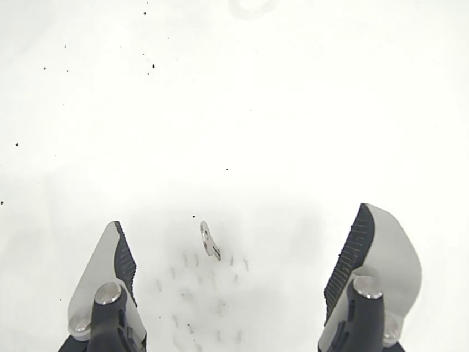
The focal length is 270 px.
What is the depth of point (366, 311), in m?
0.07
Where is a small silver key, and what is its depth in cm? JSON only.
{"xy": [210, 239], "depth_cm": 15.8}
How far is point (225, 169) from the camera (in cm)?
15.9
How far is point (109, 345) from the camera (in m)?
0.07
